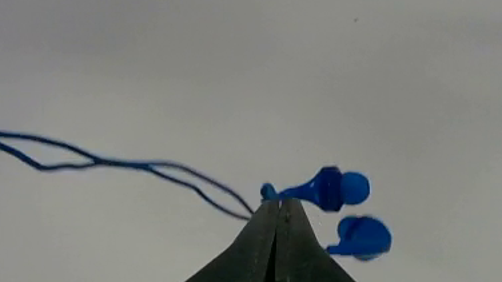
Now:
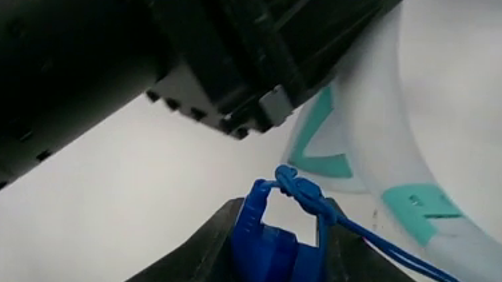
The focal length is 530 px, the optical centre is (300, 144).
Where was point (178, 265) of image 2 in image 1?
on the gripper
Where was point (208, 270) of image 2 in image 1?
on the gripper
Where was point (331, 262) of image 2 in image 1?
on the gripper
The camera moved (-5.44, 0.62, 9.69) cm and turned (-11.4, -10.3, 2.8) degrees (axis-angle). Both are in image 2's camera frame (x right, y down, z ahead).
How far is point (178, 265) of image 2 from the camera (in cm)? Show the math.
In image 1: it moves with the camera, so can't triangulate
Estimated depth ≈ 9.6 cm
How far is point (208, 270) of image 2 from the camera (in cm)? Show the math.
In image 1: it moves with the camera, so can't triangulate
Estimated depth ≈ 9.3 cm
